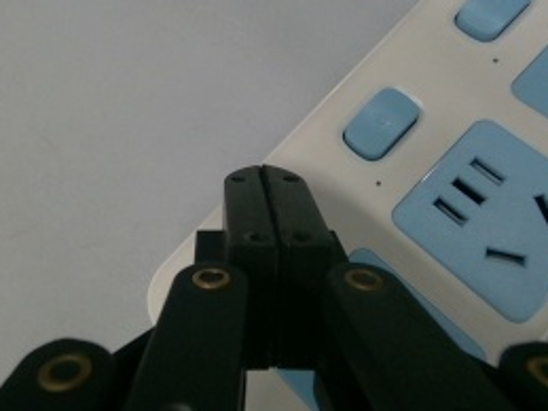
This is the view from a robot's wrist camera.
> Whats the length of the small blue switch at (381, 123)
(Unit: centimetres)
I make the small blue switch at (381, 123) about 1.9 cm.
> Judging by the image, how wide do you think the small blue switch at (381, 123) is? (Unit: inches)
About 0.5 in.
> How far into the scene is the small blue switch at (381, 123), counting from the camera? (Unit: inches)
That's 4.3 in.
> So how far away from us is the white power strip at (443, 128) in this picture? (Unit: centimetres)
The camera is 10.8 cm from the white power strip at (443, 128).
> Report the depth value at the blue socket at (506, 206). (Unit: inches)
3.9 in, roughly.
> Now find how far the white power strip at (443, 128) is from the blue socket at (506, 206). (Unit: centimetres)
Straight line: 2.2 cm.
